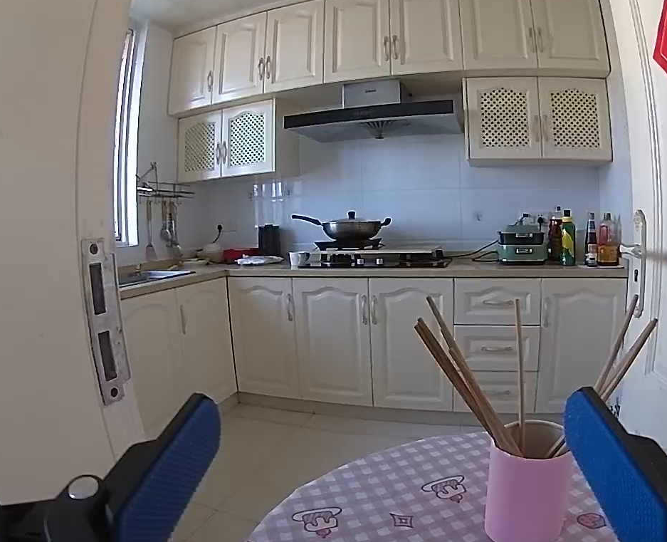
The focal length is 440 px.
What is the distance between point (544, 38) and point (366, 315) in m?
1.64

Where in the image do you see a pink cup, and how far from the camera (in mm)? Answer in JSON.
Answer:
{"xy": [527, 494], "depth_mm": 318}

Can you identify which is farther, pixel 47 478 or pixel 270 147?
pixel 270 147

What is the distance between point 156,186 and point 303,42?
1.23m

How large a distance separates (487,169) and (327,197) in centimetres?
96.0

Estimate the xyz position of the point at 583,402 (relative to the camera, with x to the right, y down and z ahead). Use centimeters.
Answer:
(6.2, 3.4, 9.4)

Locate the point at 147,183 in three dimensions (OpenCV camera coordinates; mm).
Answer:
(-1144, -523, 2482)

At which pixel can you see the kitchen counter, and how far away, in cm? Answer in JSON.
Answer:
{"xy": [413, 272], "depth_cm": 199.2}

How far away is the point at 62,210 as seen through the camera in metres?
0.29

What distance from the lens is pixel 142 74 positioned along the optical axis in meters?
2.35

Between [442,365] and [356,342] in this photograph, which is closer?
[442,365]

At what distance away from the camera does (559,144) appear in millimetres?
1910

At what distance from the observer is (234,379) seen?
2.39m

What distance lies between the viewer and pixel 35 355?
26.2cm

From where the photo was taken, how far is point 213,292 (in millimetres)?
2238

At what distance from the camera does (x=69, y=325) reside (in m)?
0.30

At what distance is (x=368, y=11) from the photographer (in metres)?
2.06

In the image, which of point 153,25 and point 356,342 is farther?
point 153,25

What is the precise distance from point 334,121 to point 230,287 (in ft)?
3.38
